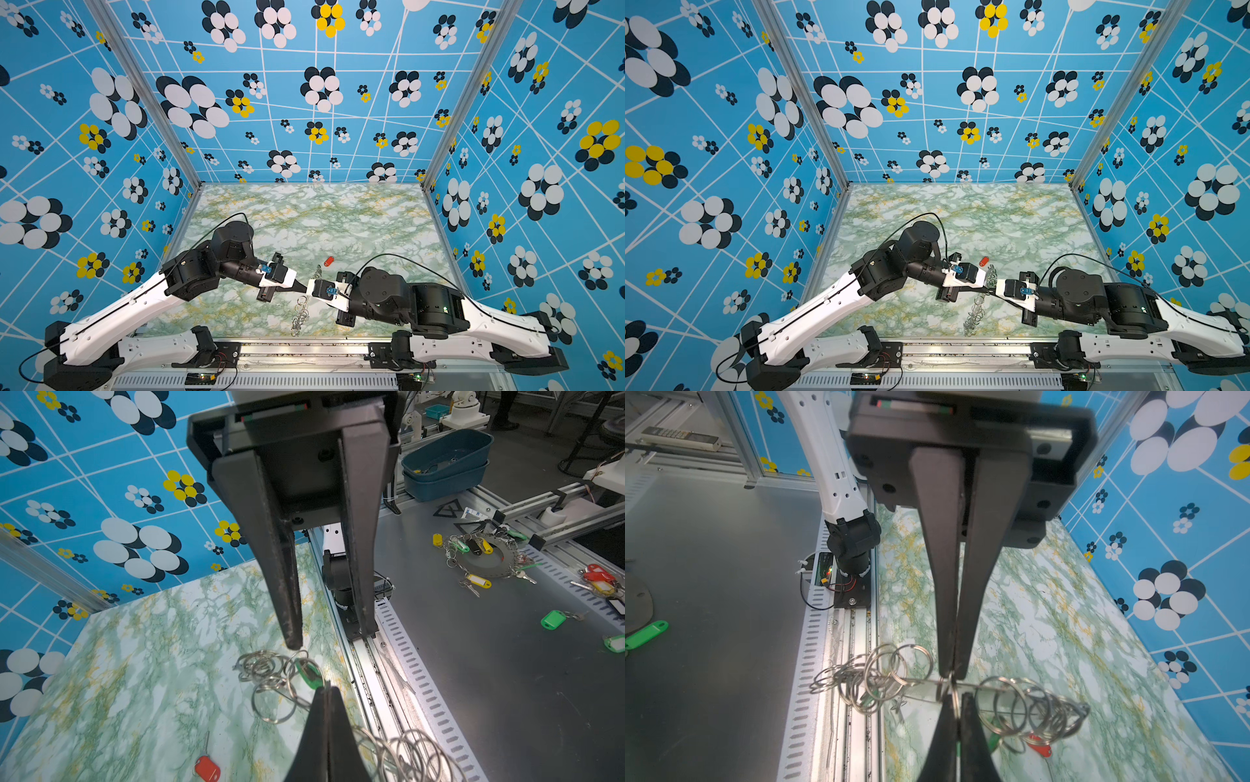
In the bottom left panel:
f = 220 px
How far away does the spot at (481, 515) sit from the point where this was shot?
~0.648m
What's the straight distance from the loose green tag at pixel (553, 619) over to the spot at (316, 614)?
~0.472m
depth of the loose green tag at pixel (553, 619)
~0.414m
